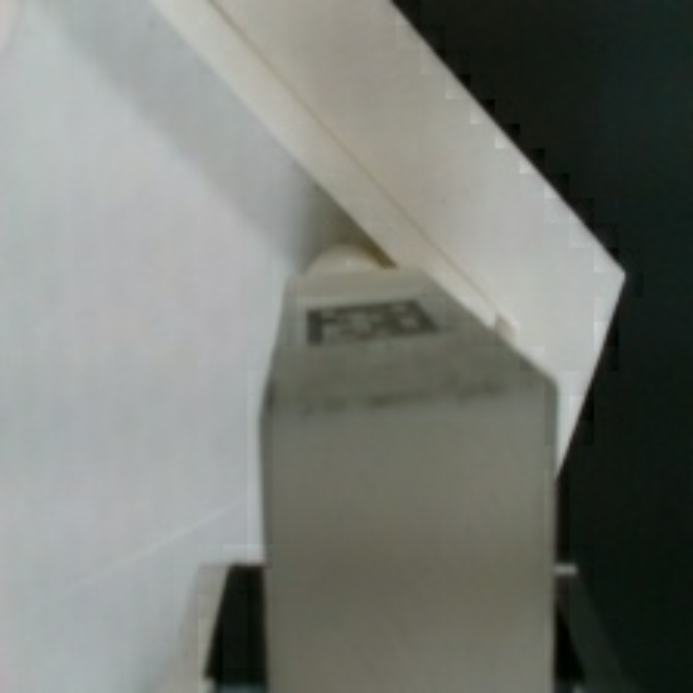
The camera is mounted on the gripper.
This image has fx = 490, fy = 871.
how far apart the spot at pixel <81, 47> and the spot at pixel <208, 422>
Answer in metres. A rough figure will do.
0.06m
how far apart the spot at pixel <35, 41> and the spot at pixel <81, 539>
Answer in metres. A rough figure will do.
0.08m
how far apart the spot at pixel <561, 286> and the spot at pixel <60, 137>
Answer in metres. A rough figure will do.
0.13m
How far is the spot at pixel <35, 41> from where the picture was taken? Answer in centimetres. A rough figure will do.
12cm
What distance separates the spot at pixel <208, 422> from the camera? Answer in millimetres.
138mm
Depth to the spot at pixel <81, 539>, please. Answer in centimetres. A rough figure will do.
14cm
